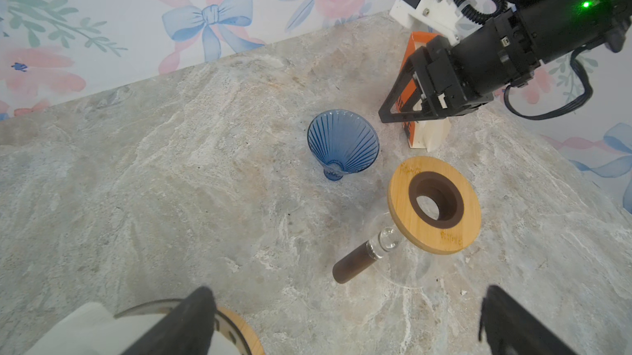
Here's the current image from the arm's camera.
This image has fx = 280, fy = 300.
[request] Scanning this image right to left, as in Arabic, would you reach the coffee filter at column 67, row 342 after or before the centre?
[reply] after
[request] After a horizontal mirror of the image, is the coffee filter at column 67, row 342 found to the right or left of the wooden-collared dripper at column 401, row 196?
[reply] right
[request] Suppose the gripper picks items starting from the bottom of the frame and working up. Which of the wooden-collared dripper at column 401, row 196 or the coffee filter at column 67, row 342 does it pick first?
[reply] the coffee filter
